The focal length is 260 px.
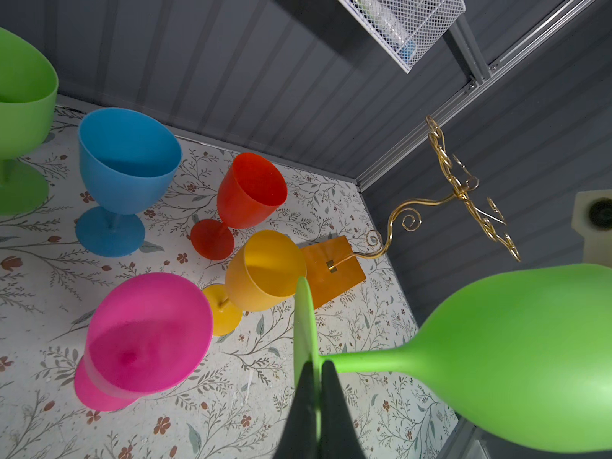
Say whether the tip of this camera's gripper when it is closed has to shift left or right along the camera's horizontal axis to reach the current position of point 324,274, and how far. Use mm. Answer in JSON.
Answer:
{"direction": "right", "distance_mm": 39}

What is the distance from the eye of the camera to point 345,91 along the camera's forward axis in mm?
597

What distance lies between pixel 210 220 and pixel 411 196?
2.127 ft

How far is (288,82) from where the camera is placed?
1.753ft

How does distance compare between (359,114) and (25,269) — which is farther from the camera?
(359,114)

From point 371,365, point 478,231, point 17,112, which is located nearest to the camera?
point 371,365

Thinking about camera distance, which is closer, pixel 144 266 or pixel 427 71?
pixel 144 266

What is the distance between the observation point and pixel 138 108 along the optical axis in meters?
0.49

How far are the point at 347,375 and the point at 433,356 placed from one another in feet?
1.51

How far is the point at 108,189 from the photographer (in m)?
0.25

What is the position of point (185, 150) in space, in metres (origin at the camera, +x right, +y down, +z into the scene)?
(-0.231, -0.143, 0.507)

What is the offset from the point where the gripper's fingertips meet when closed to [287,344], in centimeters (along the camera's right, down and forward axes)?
(-3.4, 13.7, 35.8)

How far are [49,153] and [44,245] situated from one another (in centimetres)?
12.9

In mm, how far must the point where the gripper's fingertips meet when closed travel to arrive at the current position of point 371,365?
24

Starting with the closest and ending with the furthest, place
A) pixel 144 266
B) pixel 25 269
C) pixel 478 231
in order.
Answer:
pixel 25 269, pixel 144 266, pixel 478 231

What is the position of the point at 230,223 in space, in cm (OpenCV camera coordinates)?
(-10.7, -0.7, 37.7)

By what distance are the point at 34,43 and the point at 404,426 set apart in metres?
0.86

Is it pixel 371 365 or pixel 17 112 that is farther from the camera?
pixel 17 112

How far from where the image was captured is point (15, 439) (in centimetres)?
24.1

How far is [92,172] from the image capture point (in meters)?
0.24

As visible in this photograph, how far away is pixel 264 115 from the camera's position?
0.59m

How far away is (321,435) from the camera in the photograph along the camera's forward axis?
0.224 ft

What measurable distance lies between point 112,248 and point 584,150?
3.020 ft

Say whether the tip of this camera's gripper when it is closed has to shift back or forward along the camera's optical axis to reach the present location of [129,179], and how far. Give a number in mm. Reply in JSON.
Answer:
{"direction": "forward", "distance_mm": 149}

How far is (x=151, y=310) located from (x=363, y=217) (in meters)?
0.68

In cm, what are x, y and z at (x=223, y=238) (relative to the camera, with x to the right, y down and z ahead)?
(-14.7, 1.6, 46.8)

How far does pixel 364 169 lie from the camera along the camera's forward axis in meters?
0.93
